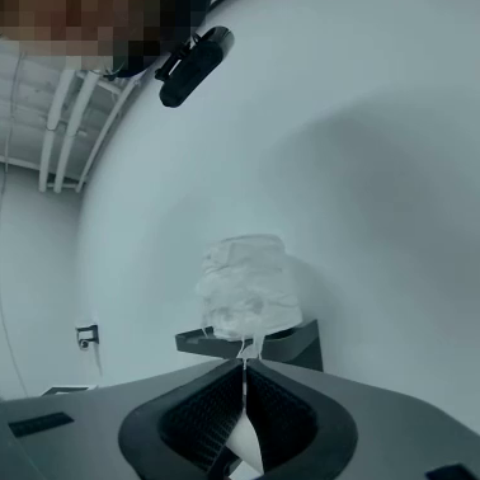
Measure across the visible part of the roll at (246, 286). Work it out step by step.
Actual size ≈ 9.9 cm
Edges: (238, 236), (255, 341)
Apparent size = √((255 − 238)² + (341 − 236)²) = 106 px
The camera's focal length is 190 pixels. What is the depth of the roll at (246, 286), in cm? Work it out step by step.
Distance from the camera = focal length × actual size ÷ apparent size = 190 × 9.9 ÷ 106 = 17.7 cm
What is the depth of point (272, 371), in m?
0.092
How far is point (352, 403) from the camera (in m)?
0.061
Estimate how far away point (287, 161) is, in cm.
26.1
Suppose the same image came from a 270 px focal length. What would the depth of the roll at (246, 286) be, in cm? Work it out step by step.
Distance from the camera = focal length × actual size ÷ apparent size = 270 × 9.9 ÷ 106 = 25.2 cm
